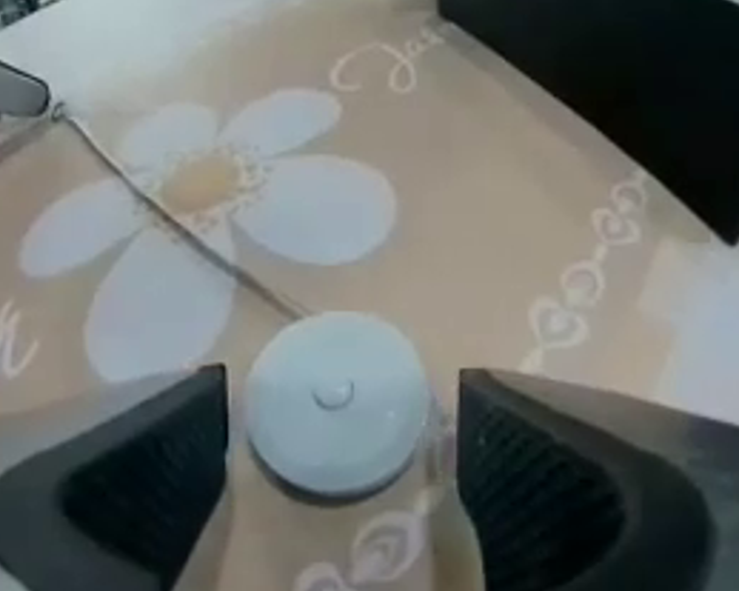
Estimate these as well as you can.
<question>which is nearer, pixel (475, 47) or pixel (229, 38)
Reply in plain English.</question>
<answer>I'd say pixel (475, 47).</answer>
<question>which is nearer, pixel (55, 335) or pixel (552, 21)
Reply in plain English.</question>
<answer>I'd say pixel (55, 335).</answer>
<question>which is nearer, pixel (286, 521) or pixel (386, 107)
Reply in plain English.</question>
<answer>I'd say pixel (286, 521).</answer>
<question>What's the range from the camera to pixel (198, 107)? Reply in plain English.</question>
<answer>I'd say 23.5 cm.</answer>
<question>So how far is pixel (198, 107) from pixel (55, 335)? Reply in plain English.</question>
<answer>Somewhere around 15.9 cm.</answer>
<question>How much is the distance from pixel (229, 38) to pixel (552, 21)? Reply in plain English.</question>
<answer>Around 24.8 cm.</answer>
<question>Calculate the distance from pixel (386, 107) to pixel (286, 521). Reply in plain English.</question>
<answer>roughly 19.3 cm</answer>
